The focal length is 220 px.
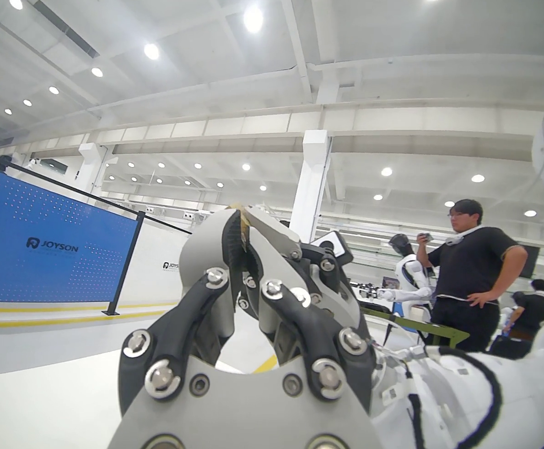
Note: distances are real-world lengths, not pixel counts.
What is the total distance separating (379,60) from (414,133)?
223.5 centimetres

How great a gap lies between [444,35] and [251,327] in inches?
308.79

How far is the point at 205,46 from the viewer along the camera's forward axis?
23.095 ft

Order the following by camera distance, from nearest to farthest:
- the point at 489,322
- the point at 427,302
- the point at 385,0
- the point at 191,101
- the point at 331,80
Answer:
the point at 489,322 → the point at 427,302 → the point at 385,0 → the point at 331,80 → the point at 191,101

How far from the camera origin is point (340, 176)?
8767mm

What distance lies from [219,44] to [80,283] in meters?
8.18

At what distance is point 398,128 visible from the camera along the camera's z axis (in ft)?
21.24

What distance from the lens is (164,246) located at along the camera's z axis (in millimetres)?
2771

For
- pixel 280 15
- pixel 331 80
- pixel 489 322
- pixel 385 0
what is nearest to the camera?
pixel 489 322

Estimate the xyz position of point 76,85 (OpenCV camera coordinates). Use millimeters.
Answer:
(-8468, -6075, 8421)

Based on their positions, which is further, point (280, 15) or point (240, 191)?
point (240, 191)

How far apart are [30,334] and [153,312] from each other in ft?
4.40

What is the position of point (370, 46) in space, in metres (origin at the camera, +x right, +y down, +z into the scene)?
(2.651, -4.776, 5.934)

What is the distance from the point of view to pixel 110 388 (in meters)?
0.35

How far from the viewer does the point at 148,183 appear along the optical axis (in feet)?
34.90

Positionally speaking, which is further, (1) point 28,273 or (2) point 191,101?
(2) point 191,101

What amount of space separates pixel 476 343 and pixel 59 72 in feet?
45.21

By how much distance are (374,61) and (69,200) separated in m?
7.78

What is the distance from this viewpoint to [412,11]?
4889 mm

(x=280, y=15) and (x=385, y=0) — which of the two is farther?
(x=280, y=15)

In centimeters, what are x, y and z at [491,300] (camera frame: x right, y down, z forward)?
(145.6, 50.3, 144.2)

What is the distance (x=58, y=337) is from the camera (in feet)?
4.41

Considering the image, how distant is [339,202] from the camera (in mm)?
9591
